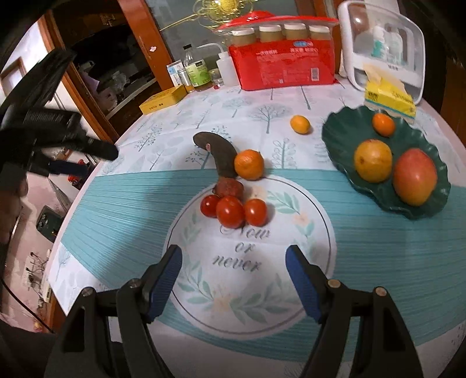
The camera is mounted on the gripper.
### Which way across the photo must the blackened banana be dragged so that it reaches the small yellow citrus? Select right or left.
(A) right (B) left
A

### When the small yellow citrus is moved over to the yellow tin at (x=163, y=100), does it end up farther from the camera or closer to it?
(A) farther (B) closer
A

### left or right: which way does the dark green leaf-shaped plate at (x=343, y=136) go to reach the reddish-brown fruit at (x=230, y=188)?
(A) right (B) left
B

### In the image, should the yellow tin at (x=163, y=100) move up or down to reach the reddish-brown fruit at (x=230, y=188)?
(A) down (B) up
A

